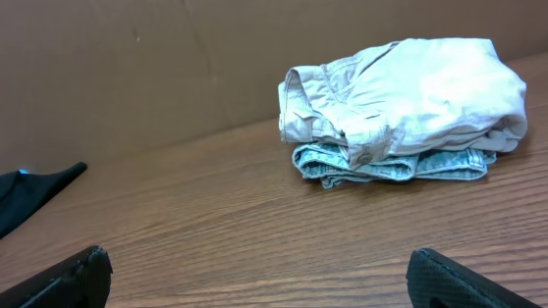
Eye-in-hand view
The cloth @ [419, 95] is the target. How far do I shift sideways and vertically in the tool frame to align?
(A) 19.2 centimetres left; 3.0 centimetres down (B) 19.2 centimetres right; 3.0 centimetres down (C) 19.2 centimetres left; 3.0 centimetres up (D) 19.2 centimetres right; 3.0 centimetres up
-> B
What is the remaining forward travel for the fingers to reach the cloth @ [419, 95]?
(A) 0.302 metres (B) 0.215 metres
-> A
